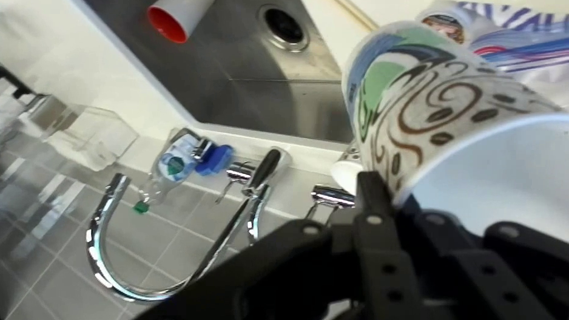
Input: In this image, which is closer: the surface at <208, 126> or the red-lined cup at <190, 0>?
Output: red-lined cup at <190, 0>
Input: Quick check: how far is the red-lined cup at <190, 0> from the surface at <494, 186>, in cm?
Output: 79
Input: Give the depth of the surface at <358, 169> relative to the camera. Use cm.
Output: 52
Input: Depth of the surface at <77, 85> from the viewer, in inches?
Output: 53
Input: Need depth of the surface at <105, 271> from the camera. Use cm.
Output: 76
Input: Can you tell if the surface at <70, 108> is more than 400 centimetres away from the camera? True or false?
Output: False
